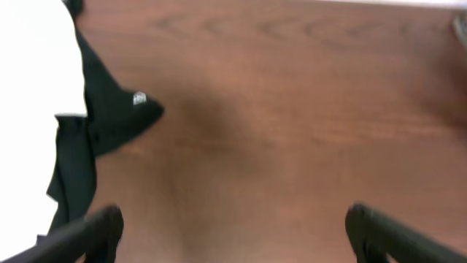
How much reach is still needed along the approach axis to get level with the black garment at [91, 135]? Reply in plain English. -> The forward offset of the black garment at [91, 135] from the gripper's fingertips along the approach axis is 20.8 cm.
How much more must the gripper move forward for its fingers to be level with the small white logo at [140, 96]? Reply in plain English. -> The small white logo at [140, 96] lies ahead of the gripper tips, along the gripper axis, by 27.4 cm.
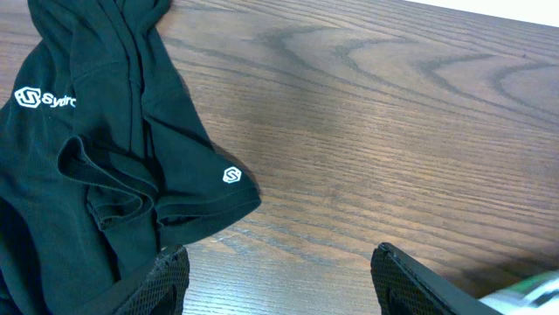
How much reach is still needed along the approach axis to get level with the black garment at [120, 187]? Reply in plain English. -> The forward offset of the black garment at [120, 187] from the gripper's fingertips along the approach axis is 14.4 cm.
How much more must the gripper move forward for its fingers to be level with the small white logo at [30, 100]? Reply in plain English. -> The small white logo at [30, 100] lies ahead of the gripper tips, along the gripper axis, by 21.5 cm.
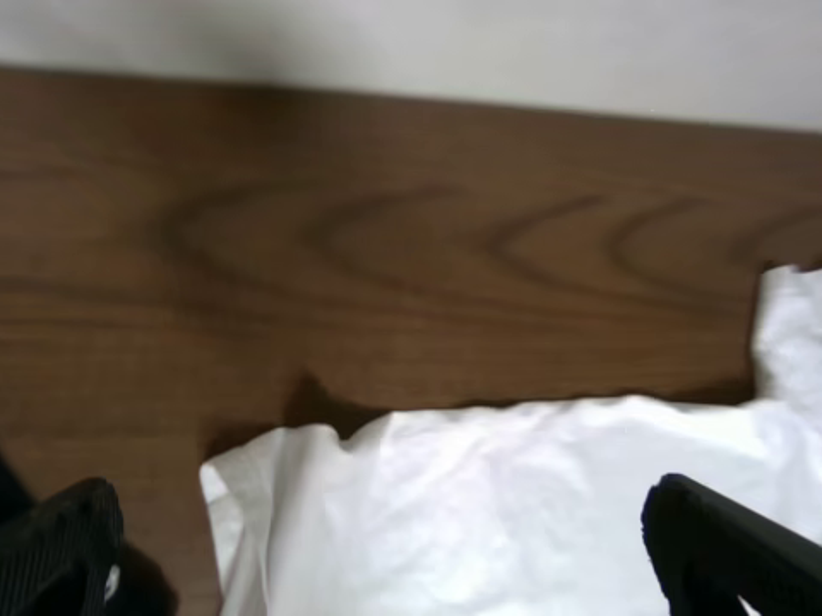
How much reach is still needed along the approach axis to get level with the cloth at [454, 514]? Reply in plain English. -> The forward offset of the cloth at [454, 514] from the gripper's fingertips along the approach axis is 15.7 cm.
